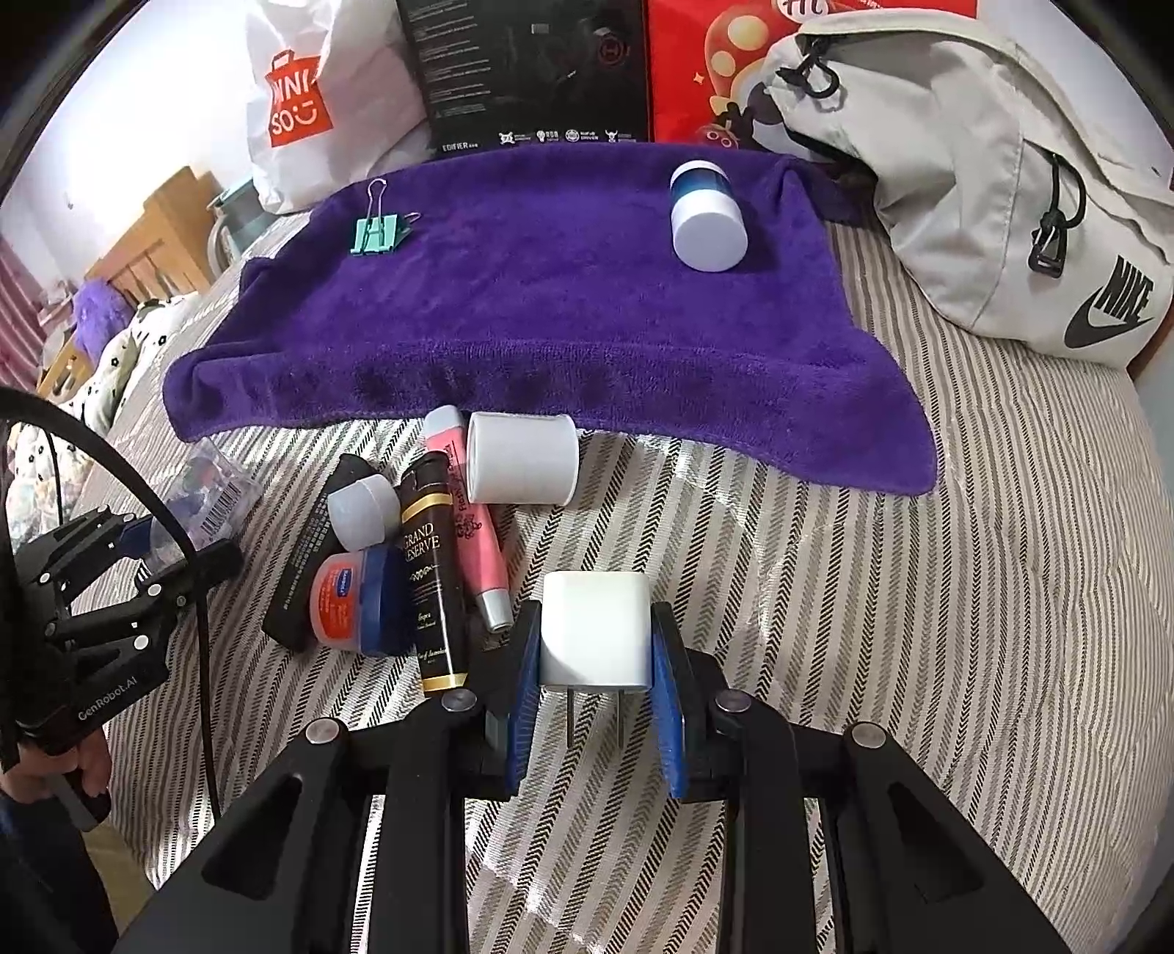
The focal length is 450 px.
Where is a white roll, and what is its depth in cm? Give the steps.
Position in the image: (523, 459)
Endpoints: (467, 456), (578, 461)
Apparent size = sqrt((578 - 467)**2 + (461 - 456)**2) = 111 px
Actual size ~ 3.3 cm
Distance from the camera = focal length * actual size / apparent size = 450 * 3.3 / 111 = 13.4 cm
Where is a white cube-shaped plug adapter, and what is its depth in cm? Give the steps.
Position in the image: (596, 617)
Endpoints: (541, 631), (650, 631)
Apparent size = 650 - 541 = 109 px
Actual size ~ 2.6 cm
Distance from the camera = focal length * actual size / apparent size = 450 * 2.6 / 109 = 10.7 cm
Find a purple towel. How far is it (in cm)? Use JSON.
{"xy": [536, 289], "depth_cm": 20.2}
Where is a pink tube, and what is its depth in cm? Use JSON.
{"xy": [483, 564], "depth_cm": 13.4}
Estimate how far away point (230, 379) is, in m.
0.170
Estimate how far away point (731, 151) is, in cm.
21.0
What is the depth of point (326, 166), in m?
0.284
